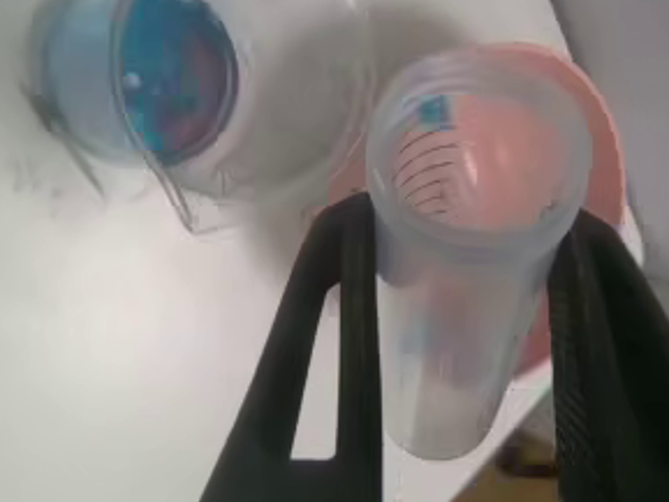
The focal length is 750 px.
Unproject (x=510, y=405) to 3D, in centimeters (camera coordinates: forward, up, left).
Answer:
(44.7, -9.4, -10.7)

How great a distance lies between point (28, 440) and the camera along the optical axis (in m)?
0.304

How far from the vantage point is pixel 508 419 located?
0.450 meters

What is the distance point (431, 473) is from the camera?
42.2 centimetres

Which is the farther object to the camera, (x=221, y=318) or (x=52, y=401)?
(x=221, y=318)

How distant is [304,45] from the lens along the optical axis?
0.328 metres

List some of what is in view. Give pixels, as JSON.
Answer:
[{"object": "clear test tube", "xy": [450, 308]}]

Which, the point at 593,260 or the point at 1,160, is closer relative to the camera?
the point at 593,260

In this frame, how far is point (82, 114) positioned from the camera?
286mm

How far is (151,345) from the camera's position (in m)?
0.322

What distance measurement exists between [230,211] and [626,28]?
0.223 m

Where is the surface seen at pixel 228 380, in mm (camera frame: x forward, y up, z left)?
(343, -58, 47)

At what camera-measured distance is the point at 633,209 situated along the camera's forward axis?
18.41 inches

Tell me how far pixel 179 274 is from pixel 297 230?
2.26 inches

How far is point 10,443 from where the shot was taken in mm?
300

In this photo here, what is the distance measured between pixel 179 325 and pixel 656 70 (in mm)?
271

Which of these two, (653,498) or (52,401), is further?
(52,401)

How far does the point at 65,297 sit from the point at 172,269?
43mm
